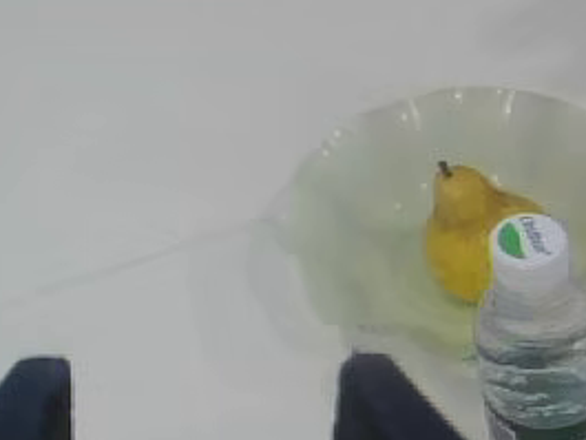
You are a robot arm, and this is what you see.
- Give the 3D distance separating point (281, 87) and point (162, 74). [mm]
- 115 millimetres or so.
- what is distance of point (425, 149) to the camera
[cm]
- About 74.5 centimetres from the camera.
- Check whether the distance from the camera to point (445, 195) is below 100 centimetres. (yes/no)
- yes
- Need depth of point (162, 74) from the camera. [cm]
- I'd estimate 92.4 centimetres.
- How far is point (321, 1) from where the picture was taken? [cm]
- It's roughly 94.8 centimetres from the lens.
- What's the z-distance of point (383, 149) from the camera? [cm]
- I'd say 74.2 centimetres.
